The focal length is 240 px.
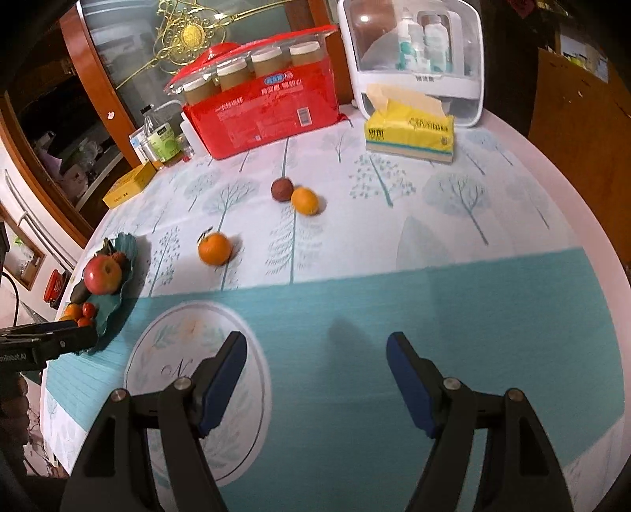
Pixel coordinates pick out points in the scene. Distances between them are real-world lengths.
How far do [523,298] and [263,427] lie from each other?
26.0cm

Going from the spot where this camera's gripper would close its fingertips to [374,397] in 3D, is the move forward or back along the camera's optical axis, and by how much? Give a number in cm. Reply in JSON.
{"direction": "forward", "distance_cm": 3.0}

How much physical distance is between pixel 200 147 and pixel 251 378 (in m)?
0.548

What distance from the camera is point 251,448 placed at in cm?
15.2

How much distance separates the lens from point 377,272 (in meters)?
0.219

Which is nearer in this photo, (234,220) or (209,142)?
(234,220)

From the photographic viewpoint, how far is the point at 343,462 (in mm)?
135

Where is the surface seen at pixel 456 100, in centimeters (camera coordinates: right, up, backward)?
(25.8, 31.4, -30.4)

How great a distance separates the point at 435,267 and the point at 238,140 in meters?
0.421

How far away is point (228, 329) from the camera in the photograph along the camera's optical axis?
0.218m

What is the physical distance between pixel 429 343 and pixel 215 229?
291mm

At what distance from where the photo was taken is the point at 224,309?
23.2 centimetres

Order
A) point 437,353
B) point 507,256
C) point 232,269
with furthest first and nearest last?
point 232,269 > point 507,256 > point 437,353

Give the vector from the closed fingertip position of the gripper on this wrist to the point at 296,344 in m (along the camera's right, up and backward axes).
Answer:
(-0.018, -0.026, -0.068)

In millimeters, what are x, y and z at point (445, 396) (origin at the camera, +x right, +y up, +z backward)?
(44, -43, -67)

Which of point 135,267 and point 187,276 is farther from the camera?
point 135,267

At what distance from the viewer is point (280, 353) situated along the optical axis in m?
0.195

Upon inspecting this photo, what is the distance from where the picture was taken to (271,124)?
394 mm

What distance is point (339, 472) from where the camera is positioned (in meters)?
0.130

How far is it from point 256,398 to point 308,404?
0.145 ft

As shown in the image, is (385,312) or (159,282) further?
(159,282)

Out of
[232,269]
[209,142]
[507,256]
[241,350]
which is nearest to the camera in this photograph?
[241,350]

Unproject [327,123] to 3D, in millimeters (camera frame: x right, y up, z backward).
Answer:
(21, 296, -417)

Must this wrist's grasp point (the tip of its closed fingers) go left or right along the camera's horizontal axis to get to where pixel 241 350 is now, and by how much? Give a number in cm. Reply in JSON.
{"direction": "left", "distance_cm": 3.7}

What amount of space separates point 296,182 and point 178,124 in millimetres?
460

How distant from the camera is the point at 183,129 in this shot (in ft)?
1.451

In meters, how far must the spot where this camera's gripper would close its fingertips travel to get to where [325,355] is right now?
0.066
